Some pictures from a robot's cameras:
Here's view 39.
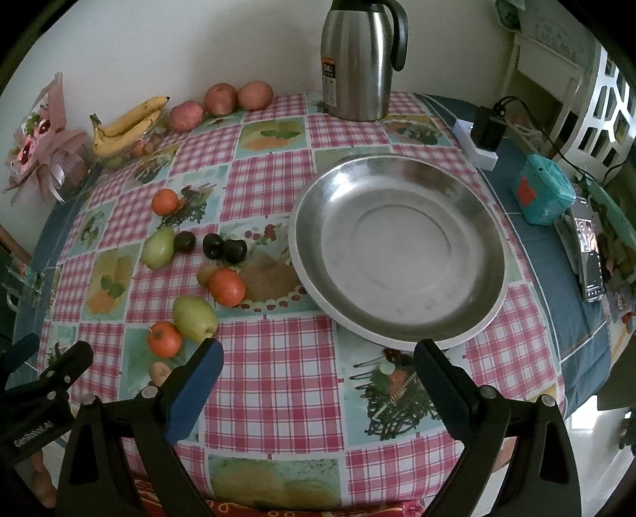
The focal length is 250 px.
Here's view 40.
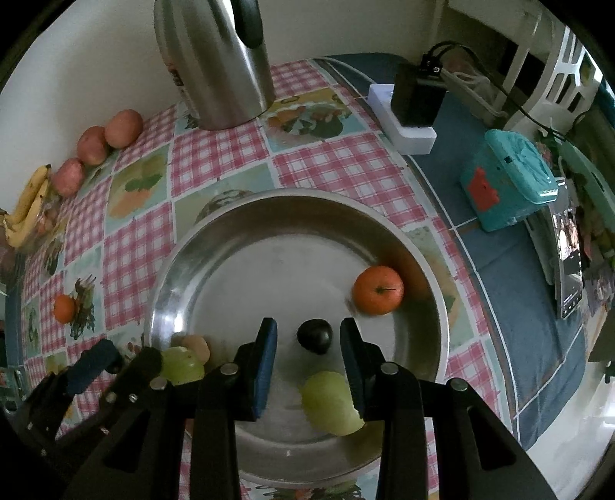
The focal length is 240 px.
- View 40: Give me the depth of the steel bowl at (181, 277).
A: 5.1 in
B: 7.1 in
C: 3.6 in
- B: 7.1 in
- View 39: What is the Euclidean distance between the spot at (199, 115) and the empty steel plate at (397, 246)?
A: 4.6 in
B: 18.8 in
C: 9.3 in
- B: 18.8 in
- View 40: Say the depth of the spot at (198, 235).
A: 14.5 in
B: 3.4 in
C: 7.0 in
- C: 7.0 in
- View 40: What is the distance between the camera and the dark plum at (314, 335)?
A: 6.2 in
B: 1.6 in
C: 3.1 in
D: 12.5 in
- A: 6.2 in
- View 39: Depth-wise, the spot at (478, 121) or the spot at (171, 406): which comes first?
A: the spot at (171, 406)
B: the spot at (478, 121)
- A: the spot at (171, 406)
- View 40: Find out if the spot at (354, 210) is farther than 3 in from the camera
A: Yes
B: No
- A: Yes
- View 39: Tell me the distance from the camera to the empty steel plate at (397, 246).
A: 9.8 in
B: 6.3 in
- A: 9.8 in
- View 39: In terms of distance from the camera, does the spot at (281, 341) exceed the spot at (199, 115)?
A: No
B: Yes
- A: No
